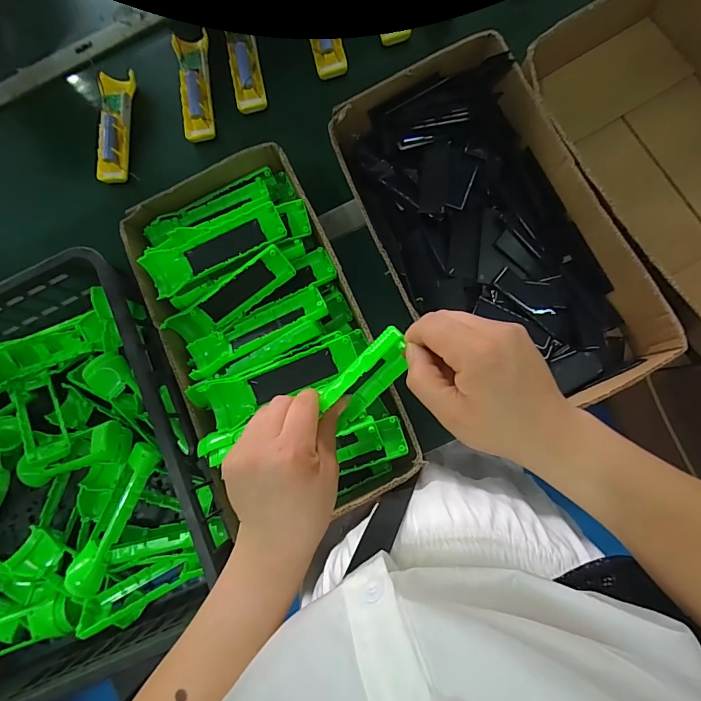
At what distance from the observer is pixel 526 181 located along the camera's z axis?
1.615 ft

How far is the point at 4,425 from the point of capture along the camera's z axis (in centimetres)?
54.3

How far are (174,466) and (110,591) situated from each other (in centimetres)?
22.7

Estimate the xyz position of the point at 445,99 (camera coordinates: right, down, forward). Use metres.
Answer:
(0.117, -0.309, 0.494)

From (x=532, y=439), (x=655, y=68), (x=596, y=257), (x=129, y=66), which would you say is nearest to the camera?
(x=532, y=439)

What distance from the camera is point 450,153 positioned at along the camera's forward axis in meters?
0.483

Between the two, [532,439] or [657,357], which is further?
[657,357]

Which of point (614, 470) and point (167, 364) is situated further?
point (167, 364)

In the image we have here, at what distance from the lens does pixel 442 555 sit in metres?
0.312

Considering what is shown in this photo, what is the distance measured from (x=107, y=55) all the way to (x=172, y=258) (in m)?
0.439

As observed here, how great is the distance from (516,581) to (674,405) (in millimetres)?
862

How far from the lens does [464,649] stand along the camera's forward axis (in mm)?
186

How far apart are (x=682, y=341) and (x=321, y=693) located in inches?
16.96

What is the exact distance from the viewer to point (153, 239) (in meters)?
0.526

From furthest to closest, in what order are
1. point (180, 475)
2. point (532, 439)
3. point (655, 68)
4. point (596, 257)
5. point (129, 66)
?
point (129, 66) > point (655, 68) > point (596, 257) > point (180, 475) > point (532, 439)

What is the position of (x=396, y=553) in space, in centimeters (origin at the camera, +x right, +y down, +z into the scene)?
(3.6, 16.0, 31.7)

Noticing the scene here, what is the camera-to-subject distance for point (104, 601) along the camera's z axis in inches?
18.65

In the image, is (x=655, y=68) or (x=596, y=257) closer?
(x=596, y=257)

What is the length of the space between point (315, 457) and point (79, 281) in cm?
40.4

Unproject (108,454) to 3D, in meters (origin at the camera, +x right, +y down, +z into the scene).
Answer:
(-0.276, 0.119, 0.459)

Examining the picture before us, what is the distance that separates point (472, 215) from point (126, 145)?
52.3 centimetres

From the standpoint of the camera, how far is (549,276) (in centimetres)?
47.5

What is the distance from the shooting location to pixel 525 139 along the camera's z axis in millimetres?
498
